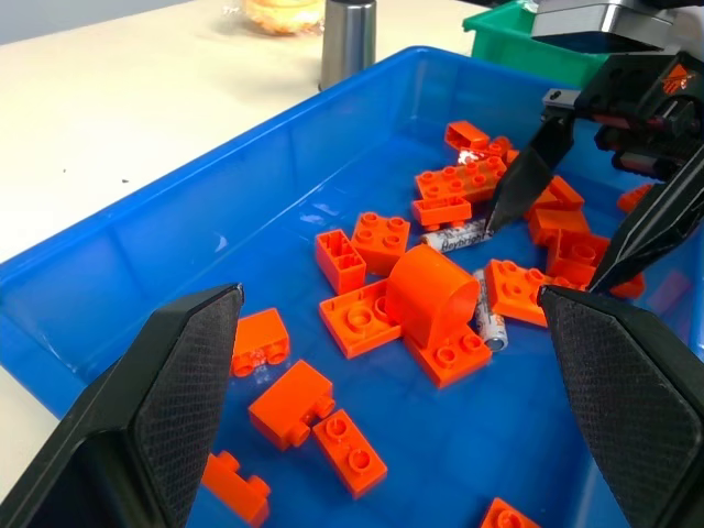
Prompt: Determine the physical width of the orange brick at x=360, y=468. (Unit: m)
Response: Close to 0.016 m.

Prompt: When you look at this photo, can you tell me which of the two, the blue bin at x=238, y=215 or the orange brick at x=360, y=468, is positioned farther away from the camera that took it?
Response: The blue bin is the more distant one.

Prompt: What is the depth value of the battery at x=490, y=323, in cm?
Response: About 21.0 cm.

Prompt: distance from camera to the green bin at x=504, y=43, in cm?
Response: I'd say 35.5 cm.

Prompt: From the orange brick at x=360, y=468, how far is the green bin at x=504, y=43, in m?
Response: Just about 0.349 m.

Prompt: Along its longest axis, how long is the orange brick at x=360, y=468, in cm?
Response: That's around 3.0 cm.

